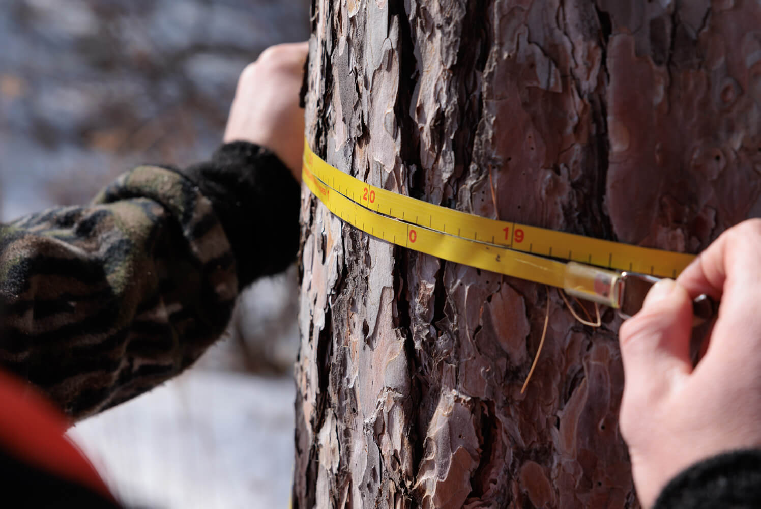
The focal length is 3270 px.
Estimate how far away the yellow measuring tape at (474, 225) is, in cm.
137.3
